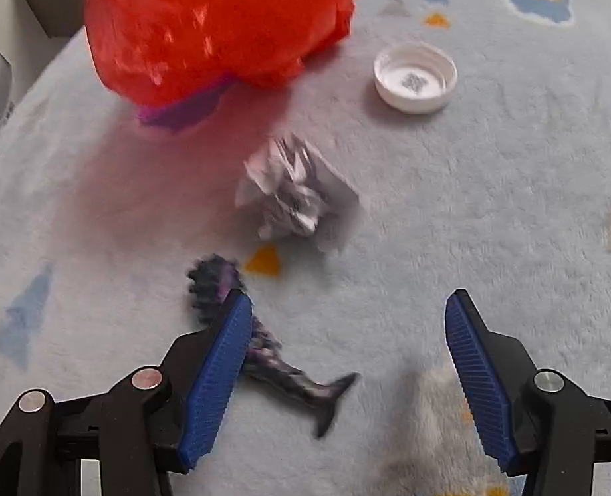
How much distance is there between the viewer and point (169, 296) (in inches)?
6.21

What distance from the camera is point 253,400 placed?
0.450ft

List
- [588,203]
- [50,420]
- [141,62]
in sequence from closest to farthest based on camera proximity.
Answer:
[50,420] → [141,62] → [588,203]

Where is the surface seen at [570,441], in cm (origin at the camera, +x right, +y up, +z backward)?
(4.6, -3.7, -5.6)

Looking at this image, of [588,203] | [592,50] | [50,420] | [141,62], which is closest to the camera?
[50,420]

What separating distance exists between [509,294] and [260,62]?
123 mm

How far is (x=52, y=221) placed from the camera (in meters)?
0.184

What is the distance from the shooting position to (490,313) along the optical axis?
0.445 ft

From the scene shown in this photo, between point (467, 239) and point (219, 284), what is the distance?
0.095 m

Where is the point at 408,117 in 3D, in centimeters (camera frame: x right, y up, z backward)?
(4.7, 6.0, -17.6)

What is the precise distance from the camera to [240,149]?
0.183 m

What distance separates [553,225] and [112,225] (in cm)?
19.4

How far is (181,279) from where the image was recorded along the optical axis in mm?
160

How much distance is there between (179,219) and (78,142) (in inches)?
3.75

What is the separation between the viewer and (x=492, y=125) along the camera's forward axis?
16.8cm

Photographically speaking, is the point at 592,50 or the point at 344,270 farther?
the point at 592,50

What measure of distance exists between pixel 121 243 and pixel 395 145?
0.130 m

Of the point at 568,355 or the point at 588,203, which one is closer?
the point at 568,355

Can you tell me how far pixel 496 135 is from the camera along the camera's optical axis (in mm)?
165

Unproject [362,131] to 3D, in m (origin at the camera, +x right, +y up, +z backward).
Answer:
(0.025, 0.052, -0.177)

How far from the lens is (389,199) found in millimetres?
161

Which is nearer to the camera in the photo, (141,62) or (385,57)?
(141,62)

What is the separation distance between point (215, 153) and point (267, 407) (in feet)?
0.374
